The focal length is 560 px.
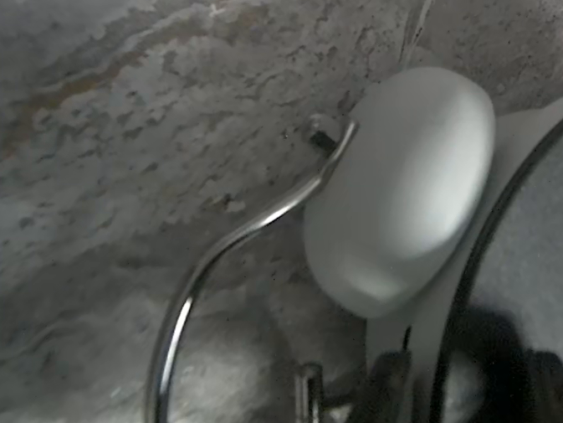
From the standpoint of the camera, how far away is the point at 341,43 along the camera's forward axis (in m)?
0.127

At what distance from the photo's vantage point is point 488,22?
13.3 cm

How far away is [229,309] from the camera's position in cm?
13.2

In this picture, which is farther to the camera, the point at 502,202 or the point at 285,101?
the point at 285,101

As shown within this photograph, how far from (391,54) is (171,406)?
0.081 m

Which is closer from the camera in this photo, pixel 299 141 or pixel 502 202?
pixel 502 202

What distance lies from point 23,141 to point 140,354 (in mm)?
43

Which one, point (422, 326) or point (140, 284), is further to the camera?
point (140, 284)

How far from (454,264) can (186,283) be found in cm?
5.9

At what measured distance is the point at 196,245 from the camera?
0.129 m

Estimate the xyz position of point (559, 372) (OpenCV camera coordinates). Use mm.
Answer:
(42, 24, 84)

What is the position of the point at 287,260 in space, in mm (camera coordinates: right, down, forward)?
(2, 9, 133)

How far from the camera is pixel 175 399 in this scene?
0.438ft

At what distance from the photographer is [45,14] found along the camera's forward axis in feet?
0.380

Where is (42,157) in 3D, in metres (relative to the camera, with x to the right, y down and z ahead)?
(-0.040, -0.011, 0.121)

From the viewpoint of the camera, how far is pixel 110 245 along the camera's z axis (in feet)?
0.412

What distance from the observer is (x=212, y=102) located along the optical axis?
0.407ft

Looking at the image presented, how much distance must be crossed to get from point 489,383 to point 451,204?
26 millimetres

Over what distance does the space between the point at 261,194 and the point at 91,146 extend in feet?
0.105

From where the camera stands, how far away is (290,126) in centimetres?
12.8
